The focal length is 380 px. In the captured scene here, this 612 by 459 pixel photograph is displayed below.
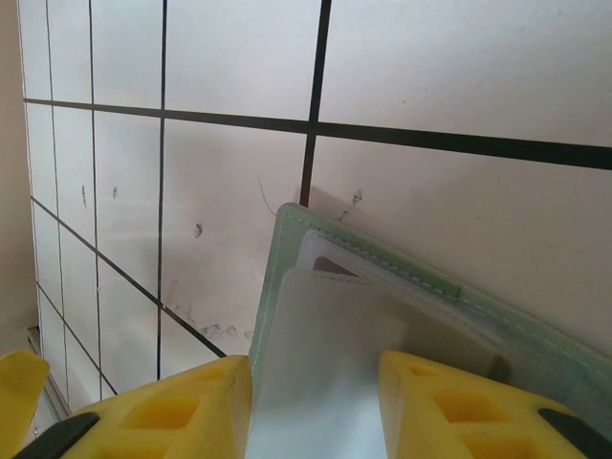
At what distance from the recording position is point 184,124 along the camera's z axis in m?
0.169

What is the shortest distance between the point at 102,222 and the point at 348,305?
0.218m

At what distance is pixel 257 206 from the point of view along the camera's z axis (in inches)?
5.45

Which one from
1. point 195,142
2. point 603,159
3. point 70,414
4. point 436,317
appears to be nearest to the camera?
point 603,159

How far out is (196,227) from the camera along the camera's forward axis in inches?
6.69

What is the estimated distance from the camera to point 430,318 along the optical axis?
0.292 feet

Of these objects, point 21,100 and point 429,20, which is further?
point 21,100

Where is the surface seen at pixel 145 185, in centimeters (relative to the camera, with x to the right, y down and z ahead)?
(-8.6, -2.6, 20.3)

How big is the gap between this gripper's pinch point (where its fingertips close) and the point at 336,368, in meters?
0.012

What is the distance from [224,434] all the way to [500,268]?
6.6 cm

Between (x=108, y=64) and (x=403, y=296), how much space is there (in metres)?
0.224

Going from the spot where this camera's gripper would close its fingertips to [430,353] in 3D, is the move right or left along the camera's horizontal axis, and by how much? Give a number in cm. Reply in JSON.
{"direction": "right", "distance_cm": 2.8}

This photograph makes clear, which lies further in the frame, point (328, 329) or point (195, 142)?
point (195, 142)

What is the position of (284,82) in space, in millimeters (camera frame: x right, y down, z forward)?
(-7, -49, 122)

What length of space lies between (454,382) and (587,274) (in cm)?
3.3

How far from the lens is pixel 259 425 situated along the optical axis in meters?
0.118

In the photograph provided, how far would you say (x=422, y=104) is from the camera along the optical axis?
0.297ft

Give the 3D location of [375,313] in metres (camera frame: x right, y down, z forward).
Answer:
(0.018, 0.020, 0.096)

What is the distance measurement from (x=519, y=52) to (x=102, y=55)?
9.26 inches

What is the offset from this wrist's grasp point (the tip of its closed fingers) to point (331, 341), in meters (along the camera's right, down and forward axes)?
(0.005, -0.005, 0.010)

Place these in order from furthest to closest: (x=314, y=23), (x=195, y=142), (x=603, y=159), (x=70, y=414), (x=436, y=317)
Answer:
(x=70, y=414)
(x=195, y=142)
(x=314, y=23)
(x=436, y=317)
(x=603, y=159)

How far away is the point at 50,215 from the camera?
0.358m

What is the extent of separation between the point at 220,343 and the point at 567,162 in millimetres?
144

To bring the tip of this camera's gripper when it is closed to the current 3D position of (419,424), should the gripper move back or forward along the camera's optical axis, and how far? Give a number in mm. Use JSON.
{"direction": "back", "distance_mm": 31}

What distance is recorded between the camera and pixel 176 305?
19.3 cm

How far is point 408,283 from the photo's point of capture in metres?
0.092

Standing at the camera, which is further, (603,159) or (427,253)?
(427,253)
